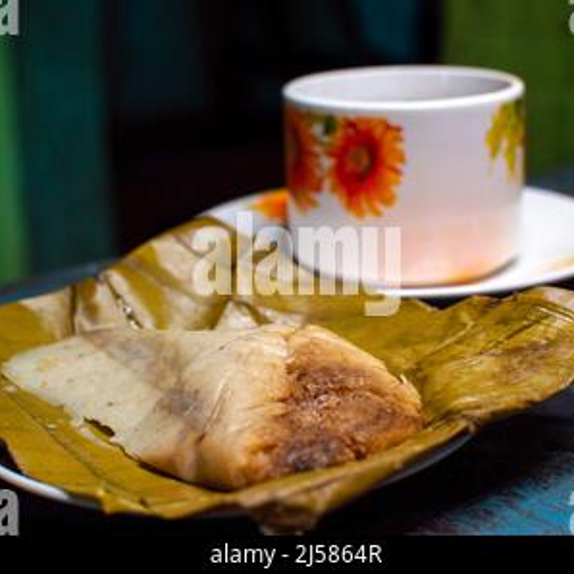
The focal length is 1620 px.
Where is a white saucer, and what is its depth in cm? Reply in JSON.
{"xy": [542, 245], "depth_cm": 60.7}
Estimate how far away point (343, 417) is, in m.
0.432
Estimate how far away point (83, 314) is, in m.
0.533
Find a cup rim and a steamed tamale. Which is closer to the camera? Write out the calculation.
Cup rim: pixel (403, 104), depth ≈ 55.1 cm
Steamed tamale: pixel (228, 399), depth ≈ 43.7 cm
Depths: 43.7 < 55.1
Closer to the camera: steamed tamale
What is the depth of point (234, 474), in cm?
41.7
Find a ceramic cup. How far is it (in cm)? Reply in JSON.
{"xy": [409, 166], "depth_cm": 55.5}
